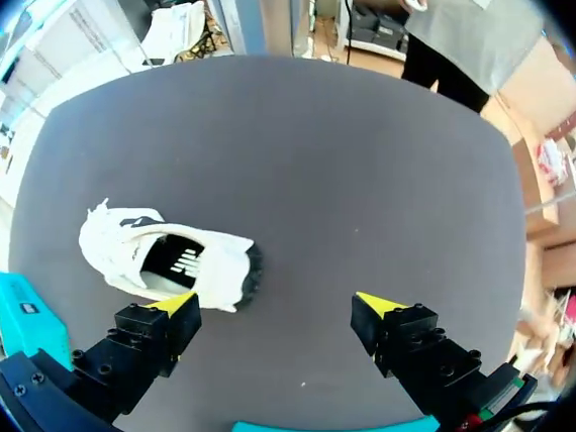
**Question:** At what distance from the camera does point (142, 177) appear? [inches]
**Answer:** 11.3 in or so.

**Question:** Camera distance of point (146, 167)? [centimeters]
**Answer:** It's about 29.2 cm away.

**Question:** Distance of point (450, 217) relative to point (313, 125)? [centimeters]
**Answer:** roughly 26.5 cm

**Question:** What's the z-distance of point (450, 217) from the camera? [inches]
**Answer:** I'd estimate 10.7 in.

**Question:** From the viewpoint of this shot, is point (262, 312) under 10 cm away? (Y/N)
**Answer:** N

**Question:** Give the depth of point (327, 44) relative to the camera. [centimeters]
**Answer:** It's 134.6 cm away.

